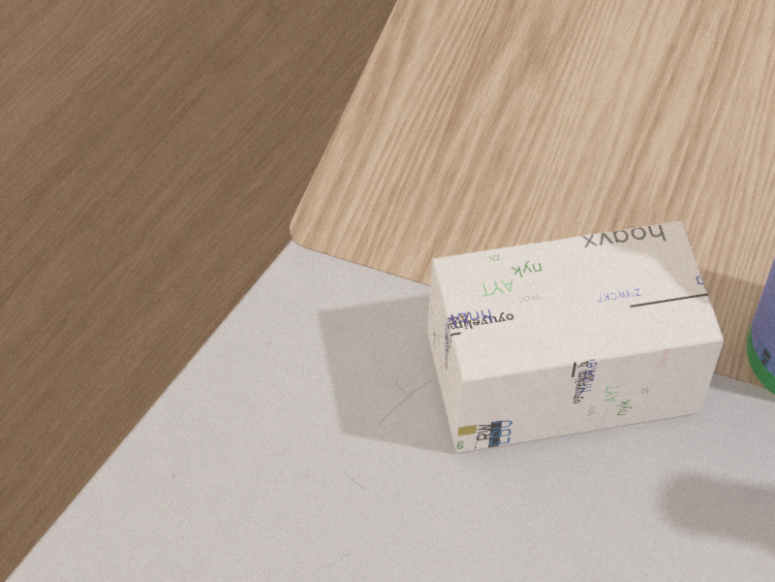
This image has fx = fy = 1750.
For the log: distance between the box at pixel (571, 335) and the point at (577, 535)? 0.104 metres
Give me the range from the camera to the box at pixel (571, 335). I'd estimate 0.857 metres.
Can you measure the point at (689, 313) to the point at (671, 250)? It's about 0.038 metres.
